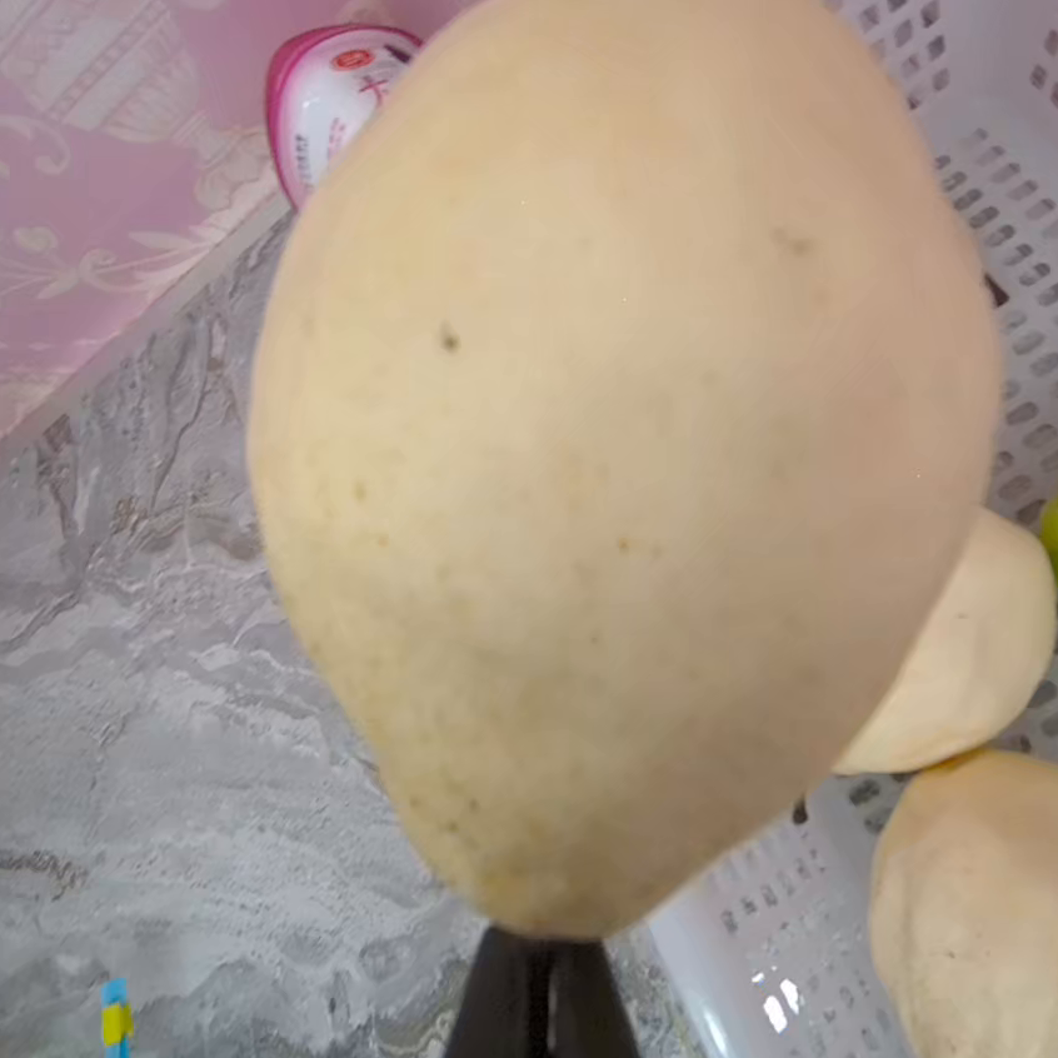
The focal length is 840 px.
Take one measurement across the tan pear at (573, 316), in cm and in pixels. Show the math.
Physical span ≈ 8.5 cm
Edges: (432, 41), (816, 787)
Apparent span = sqrt((816 - 432)^2 + (787 - 41)^2) = 839 px
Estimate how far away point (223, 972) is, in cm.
38.7
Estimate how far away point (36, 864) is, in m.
0.451
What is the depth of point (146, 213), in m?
0.489
